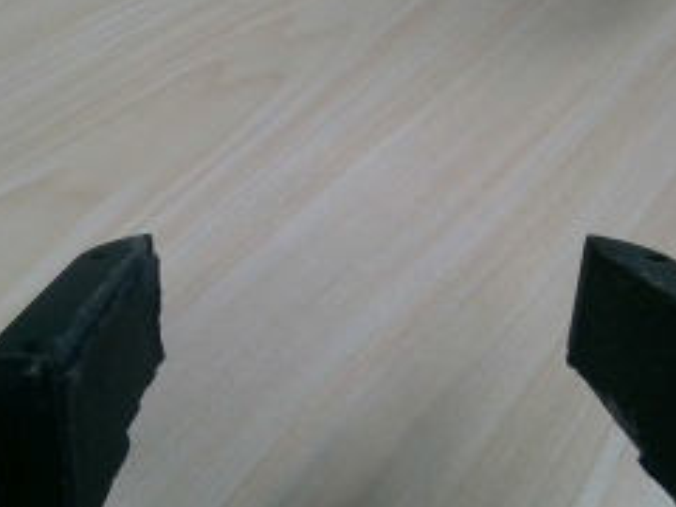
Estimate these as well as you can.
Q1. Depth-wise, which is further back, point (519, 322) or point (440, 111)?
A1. point (440, 111)

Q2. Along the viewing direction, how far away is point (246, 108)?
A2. roughly 21.5 cm

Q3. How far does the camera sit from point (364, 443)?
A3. roughly 15.2 cm

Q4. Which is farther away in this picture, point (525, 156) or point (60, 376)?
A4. point (525, 156)

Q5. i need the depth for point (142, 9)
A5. roughly 24.3 cm

